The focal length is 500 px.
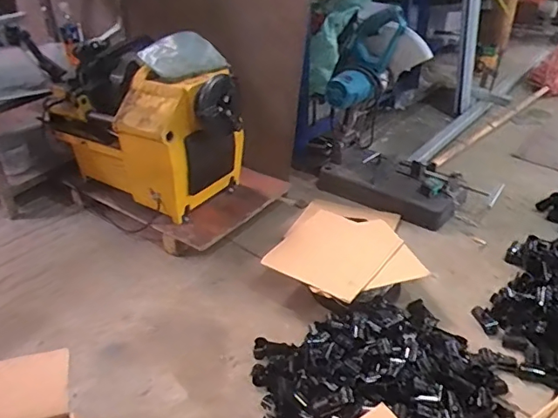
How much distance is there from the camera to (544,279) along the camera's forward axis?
1242 millimetres

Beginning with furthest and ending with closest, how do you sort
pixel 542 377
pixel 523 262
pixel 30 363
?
1. pixel 523 262
2. pixel 542 377
3. pixel 30 363

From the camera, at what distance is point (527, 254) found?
1370 millimetres

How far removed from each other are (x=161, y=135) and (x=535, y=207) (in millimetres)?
1160

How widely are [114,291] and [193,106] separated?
1.731 feet

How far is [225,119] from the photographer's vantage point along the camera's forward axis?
1.364 metres

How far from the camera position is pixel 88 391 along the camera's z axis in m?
1.081

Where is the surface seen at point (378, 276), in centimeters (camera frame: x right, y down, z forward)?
(24.0, 16.3, 121.5)

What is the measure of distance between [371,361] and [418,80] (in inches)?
67.88

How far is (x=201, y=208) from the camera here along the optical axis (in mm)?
1478

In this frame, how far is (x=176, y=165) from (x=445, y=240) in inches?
31.75

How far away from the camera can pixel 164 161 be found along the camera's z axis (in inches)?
51.02

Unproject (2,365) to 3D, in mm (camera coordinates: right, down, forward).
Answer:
(-513, 290, 934)

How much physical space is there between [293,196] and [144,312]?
62.2cm

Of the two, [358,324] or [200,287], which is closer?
[358,324]

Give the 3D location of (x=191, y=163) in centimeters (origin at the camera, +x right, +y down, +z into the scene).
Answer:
(-24.3, -12.7, 139.7)

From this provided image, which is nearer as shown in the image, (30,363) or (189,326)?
(30,363)

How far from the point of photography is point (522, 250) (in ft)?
4.626

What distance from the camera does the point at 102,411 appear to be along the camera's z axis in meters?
1.047

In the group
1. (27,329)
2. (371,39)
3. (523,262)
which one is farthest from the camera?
(371,39)

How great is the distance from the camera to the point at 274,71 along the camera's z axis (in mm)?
1521

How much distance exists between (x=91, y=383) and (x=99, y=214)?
0.623 m
